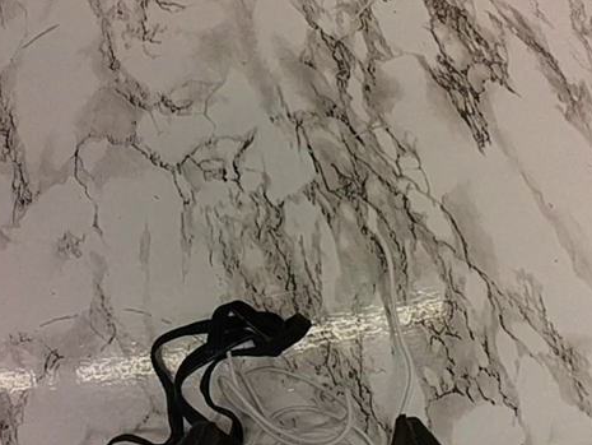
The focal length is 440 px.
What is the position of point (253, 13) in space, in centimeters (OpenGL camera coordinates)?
(-2.7, 13.1, -25.5)

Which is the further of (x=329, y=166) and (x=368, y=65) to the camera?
(x=368, y=65)

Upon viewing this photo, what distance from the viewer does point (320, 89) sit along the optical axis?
0.796 ft

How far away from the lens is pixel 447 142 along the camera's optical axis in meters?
0.240

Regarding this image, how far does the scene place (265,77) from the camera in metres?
0.242

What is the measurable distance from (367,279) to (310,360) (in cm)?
4.9

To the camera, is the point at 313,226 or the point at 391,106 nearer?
the point at 313,226

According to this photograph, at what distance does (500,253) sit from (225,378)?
159 mm

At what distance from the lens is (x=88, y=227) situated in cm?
21.1

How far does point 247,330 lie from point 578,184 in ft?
0.727

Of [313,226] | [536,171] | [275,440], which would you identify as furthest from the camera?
[536,171]

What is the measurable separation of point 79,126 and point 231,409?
0.173 m

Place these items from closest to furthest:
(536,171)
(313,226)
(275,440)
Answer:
(275,440) → (313,226) → (536,171)

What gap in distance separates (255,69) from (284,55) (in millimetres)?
20

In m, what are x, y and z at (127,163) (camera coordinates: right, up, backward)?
(-0.090, 0.031, -0.222)

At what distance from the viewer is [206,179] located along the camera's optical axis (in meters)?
0.223

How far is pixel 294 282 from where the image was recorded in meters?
0.212

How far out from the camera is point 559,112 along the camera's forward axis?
0.256 metres

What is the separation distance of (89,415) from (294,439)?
0.101 meters

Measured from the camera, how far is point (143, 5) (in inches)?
9.92

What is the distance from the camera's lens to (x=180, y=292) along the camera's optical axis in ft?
0.676

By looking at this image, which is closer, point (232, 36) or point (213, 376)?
point (213, 376)

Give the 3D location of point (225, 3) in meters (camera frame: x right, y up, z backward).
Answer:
(-0.045, 0.140, -0.256)
